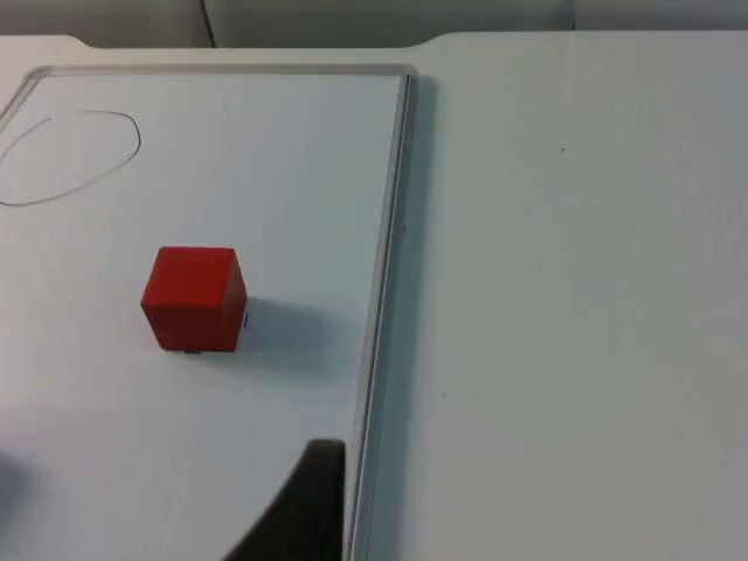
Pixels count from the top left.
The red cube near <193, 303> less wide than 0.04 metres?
No.
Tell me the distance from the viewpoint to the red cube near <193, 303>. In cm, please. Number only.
43.7
